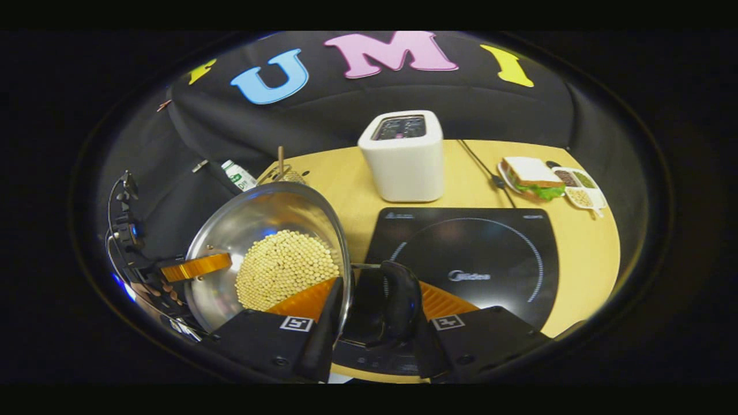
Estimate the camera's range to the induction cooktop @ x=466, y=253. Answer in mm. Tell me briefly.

The induction cooktop @ x=466, y=253 has a depth from the camera of 195 mm.

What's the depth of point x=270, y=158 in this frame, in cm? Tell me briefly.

Point x=270, y=158 lies at roughly 77.2 cm from the camera.

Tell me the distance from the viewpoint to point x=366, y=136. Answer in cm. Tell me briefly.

Measured from the camera, point x=366, y=136 is 24.7 cm away.

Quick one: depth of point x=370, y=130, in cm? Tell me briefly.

The camera is separated from point x=370, y=130 by 26.3 cm.

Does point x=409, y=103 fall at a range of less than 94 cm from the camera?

Yes

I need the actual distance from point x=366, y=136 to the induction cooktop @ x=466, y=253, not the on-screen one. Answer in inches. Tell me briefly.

As the crow flies, point x=366, y=136 to the induction cooktop @ x=466, y=253 is 9.6 in.

